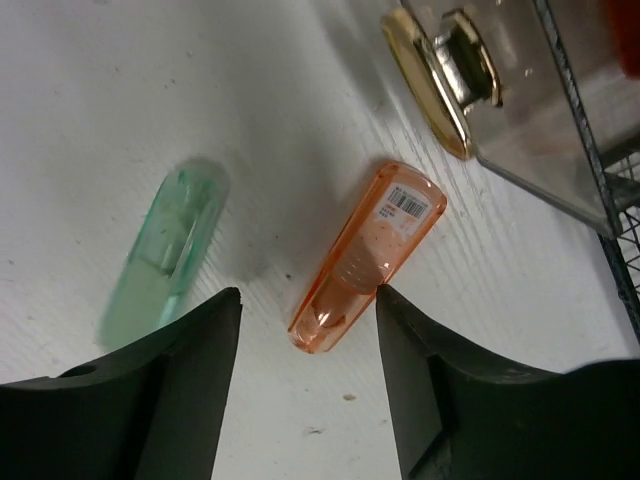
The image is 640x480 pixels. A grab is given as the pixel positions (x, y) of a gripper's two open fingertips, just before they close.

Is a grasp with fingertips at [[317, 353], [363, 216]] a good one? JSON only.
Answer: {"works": false, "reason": "finger_hits_object"}

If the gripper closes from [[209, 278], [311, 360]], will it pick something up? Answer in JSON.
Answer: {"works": false, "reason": "slips"}

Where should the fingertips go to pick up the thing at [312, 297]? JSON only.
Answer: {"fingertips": [[280, 209], [416, 314]]}

